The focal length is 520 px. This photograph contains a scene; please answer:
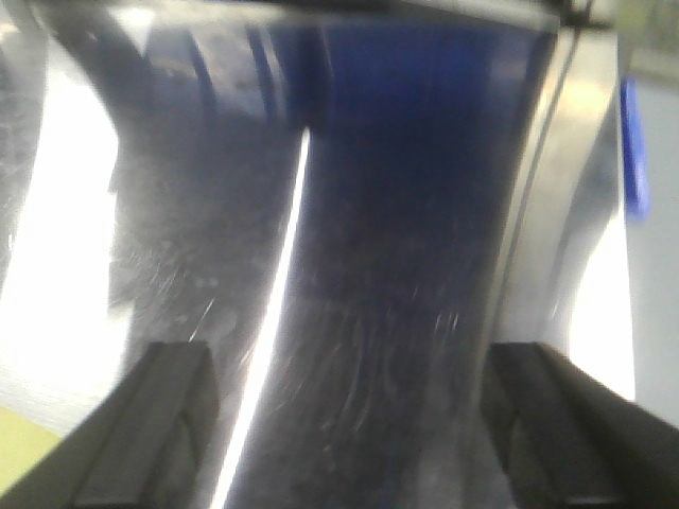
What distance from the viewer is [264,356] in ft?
0.902

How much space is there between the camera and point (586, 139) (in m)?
0.348

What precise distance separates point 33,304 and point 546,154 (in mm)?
325

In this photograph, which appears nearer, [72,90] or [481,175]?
[481,175]

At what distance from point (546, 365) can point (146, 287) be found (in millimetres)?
255

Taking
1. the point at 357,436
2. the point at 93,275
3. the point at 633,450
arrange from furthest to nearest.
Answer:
the point at 93,275
the point at 357,436
the point at 633,450

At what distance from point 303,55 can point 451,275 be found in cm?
22.8

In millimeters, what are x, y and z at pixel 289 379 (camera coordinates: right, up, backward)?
(-28, -72, -267)

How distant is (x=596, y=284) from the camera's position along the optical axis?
0.945 ft

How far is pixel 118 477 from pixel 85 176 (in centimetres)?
32.6

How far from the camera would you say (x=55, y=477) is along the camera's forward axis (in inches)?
2.79

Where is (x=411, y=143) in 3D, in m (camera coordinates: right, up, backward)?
(0.045, 0.063, -0.356)

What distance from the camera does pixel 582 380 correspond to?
0.300ft

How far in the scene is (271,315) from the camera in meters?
0.288

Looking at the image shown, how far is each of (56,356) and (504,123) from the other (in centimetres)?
30.9

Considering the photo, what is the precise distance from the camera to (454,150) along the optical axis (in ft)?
1.150

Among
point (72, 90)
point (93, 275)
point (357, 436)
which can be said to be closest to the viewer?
point (357, 436)

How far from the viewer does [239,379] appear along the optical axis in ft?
0.886

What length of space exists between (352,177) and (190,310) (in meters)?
0.130

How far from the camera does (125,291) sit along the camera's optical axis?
30.3 centimetres

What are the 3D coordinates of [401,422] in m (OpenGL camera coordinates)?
(0.027, -0.089, -0.251)

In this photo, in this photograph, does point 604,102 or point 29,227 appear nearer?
point 29,227

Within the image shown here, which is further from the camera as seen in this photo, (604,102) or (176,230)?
(604,102)
